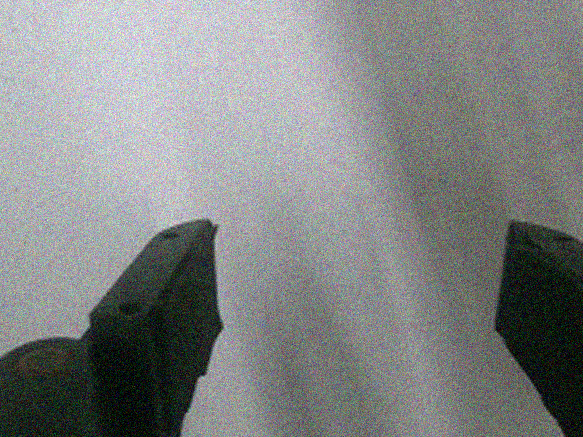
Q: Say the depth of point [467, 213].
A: From the lens, point [467, 213] is about 14.1 cm away.
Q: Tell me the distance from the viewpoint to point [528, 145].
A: The distance between the camera and point [528, 145] comes out to 14.1 cm.
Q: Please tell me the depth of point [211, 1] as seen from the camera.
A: The camera is separated from point [211, 1] by 14.2 cm.
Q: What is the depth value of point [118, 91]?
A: Looking through the camera, point [118, 91] is about 14.1 cm away.
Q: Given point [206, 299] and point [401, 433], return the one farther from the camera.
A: Of point [206, 299] and point [401, 433], the one farther from the camera is point [401, 433].
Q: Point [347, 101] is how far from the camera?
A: Along the camera's viewing axis, point [347, 101] is 14.2 cm out.
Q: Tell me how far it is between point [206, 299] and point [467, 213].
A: The actual distance between point [206, 299] and point [467, 213] is close to 8.0 cm.
